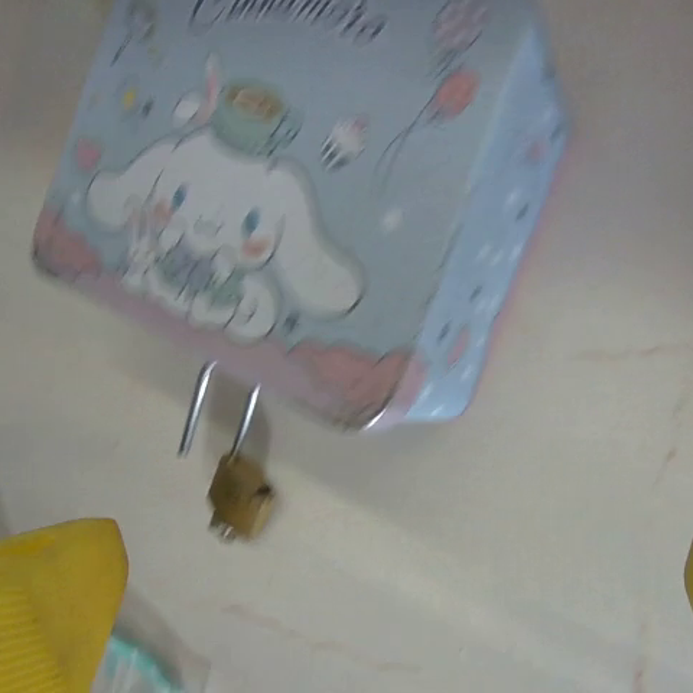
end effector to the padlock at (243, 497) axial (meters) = 0.118
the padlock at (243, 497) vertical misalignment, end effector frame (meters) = 0.095 down
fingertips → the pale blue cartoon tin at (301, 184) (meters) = 0.117
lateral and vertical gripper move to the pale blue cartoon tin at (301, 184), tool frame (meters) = 0.032 to the left and 0.039 up
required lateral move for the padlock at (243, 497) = left
